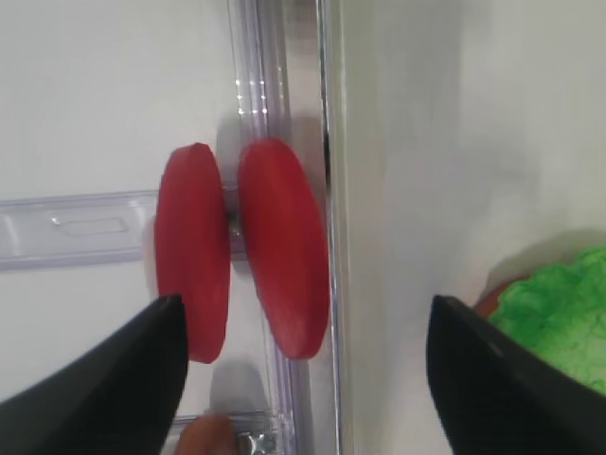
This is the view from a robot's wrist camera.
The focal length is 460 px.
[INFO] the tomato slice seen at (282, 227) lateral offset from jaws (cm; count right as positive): -0.8
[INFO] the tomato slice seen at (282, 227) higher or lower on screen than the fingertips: higher
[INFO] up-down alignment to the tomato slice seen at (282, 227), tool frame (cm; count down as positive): -1.0
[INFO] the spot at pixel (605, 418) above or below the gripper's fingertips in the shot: below
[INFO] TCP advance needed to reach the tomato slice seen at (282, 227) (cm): 3.2
